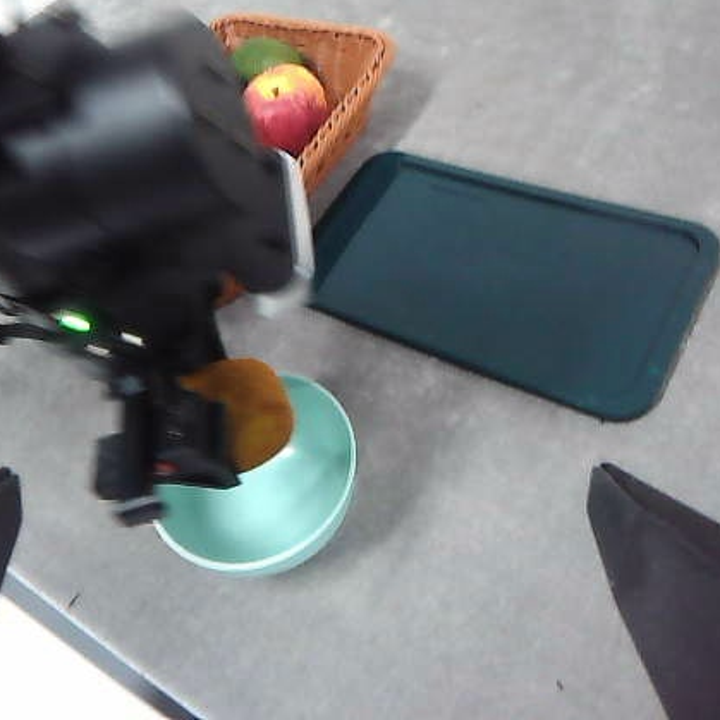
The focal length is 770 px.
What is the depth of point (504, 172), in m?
0.597
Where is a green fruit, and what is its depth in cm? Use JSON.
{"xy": [258, 54], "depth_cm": 65.5}
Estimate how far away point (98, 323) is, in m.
0.299
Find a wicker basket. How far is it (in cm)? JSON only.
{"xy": [349, 57], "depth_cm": 65.2}
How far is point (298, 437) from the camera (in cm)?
47.3
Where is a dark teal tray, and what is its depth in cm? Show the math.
Location: (559, 294)
Edges: (333, 204), (686, 334)
Size in the image = √((686 - 333)² + (334 - 204)²) = 376 px
True size ≈ 26.9 cm
Distance from the camera = focal length × true size / size in the image = 770 × 26.9 / 376 = 55.1 cm
